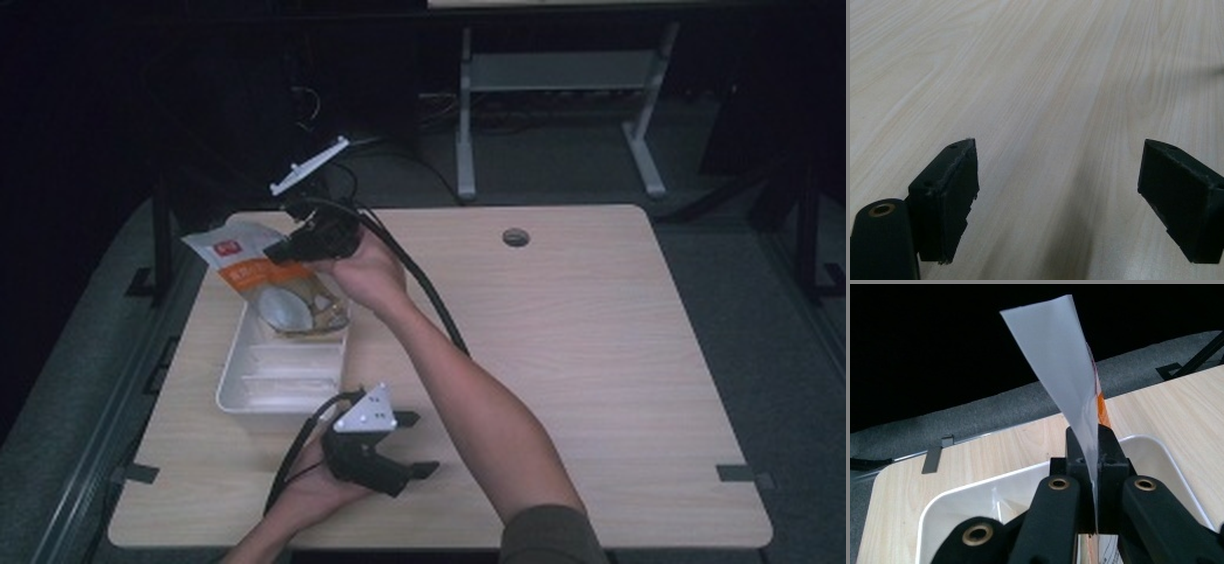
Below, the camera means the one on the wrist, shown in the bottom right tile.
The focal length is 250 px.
which one closer to camera, the tray at pixel (x=960, y=508) or pixel (x=1207, y=364)?
tray at pixel (x=960, y=508)
Pixel (x=1155, y=454) — depth? I need it in metres. Just the number.
0.244
What's the depth of pixel (x=1216, y=468) in this frame? I need it in metres. Just the number.
0.298
